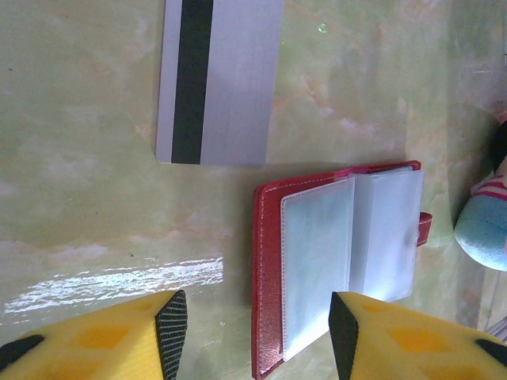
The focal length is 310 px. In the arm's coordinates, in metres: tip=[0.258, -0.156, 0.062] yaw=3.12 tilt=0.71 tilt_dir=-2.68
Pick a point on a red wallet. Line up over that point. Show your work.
Red wallet: pixel (266, 263)
Going straight down, the gripper lands at: (185, 239)
Error right in the picture ~ 0.032 m
Error up in the picture ~ -0.014 m
Picture right, in the arm's axes = (cos(yaw), sin(yaw)) = (cos(3.12), sin(3.12)) = (-1.000, 0.022)
Picture up, in the arm's axes = (-sin(yaw), cos(yaw)) = (-0.022, -1.000)
Move = error right * picture right + error up * picture up = 0.032 * (-1.000, 0.022) + (-0.014) * (-0.022, -1.000) = (-0.032, 0.015) m
New position = tip + move = (0.258, -0.156) + (-0.032, 0.015) = (0.226, -0.141) m
Distance to move = sqrt((-0.032)**2 + 0.015**2) = 0.035 m
Lined up before the move (within 0.02 m)? 0.035 >= 0.02, so no
